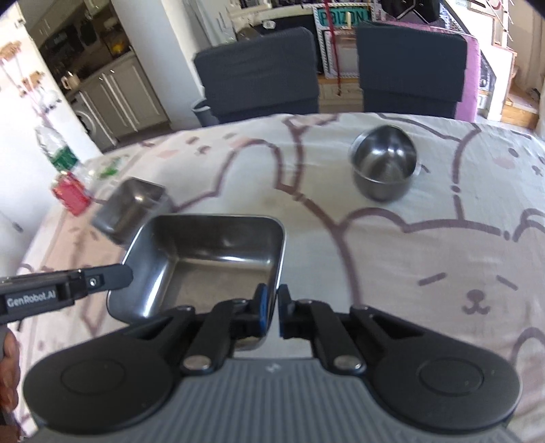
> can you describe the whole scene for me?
A table covered in a pale cloth with brown cartoon animal and branch prints holds a round metal cup, rectangular metal containers and a red and green item on the left. A black gripper reaches in from the bottom, and part of a hand shows at the left edge. Two dark chair backs stand behind the table, with cabinets and some clutter in the background.
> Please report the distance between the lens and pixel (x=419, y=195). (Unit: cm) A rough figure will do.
28 centimetres
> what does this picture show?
A black gripper is at the edge of a rectangular metal pan over a table with a patterned cloth, with other metal containers nearby.
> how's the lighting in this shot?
It's bright and fairly even, with soft reflections on the metal.
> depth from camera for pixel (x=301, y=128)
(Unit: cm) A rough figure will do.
40 centimetres
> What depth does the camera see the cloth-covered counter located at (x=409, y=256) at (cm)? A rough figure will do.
24 centimetres
